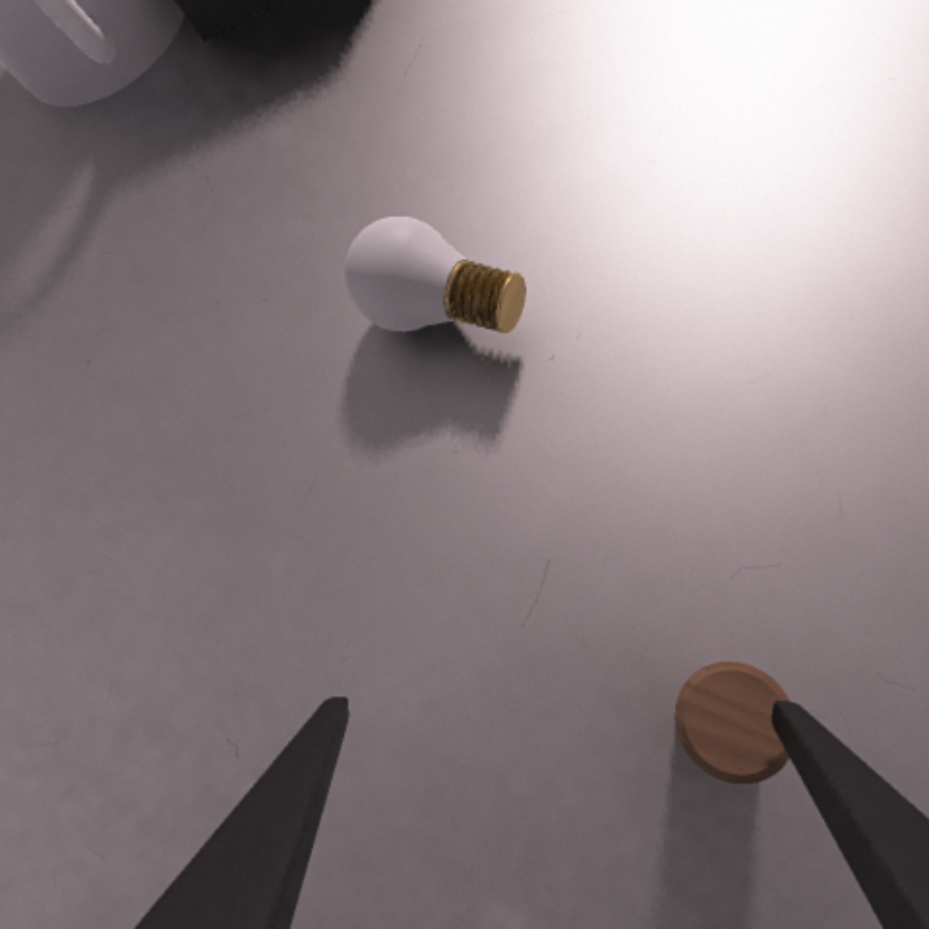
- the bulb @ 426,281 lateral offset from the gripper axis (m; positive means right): -0.03
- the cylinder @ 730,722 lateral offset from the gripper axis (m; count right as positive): 0.03
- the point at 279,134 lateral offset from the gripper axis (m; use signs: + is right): -0.09
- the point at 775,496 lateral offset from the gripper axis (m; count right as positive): 0.06
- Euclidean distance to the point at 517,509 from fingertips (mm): 84
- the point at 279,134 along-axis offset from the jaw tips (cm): 20
